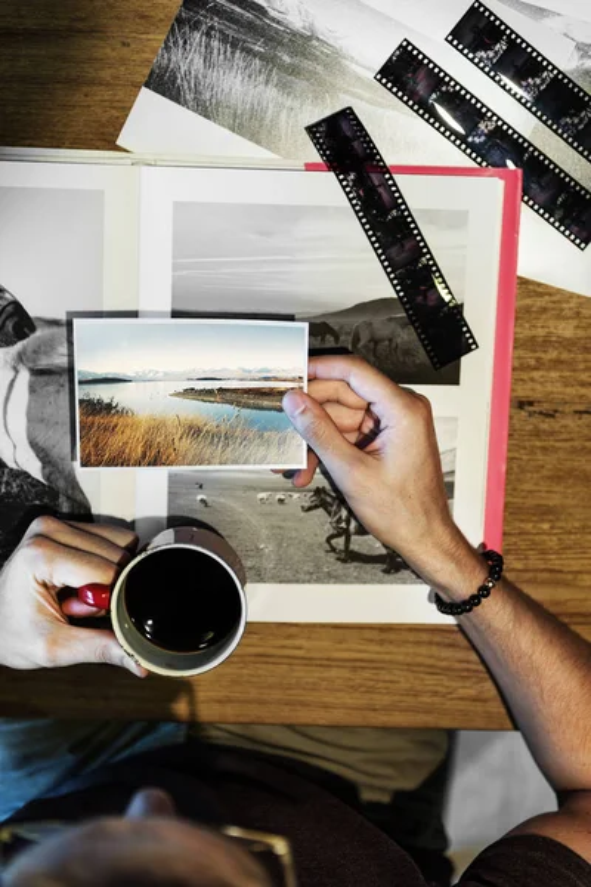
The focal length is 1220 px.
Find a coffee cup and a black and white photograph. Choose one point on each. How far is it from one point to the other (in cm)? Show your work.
Coffee cup: pixel (178, 602), depth: about 77.8 cm
Black and white photograph: pixel (312, 277), depth: about 83.8 cm
Gap in the image plane: about 23.1 cm
Depth gap = 83.8 - 77.8 = 6.0 cm
Total distance = sqrt(gap in the image plane^2 + depth gap^2) = sqrt(23.1^2 + 6.0^2) = 23.9 cm
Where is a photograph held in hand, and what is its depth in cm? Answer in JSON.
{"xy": [186, 393], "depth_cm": 82.7}
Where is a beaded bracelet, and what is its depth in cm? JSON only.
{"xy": [479, 595], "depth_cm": 82.7}
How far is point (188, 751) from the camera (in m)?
0.87
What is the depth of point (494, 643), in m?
0.84
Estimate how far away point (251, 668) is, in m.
0.86
